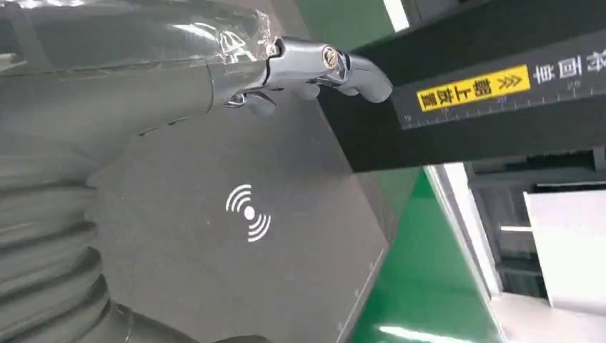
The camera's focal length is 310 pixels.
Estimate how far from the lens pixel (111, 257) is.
20.0 cm
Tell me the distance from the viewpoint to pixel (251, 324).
28.3 cm
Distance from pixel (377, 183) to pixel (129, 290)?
36.7 cm
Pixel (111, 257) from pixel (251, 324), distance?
14.0 cm
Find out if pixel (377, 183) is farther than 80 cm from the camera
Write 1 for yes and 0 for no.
0
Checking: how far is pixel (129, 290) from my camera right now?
20.8 cm
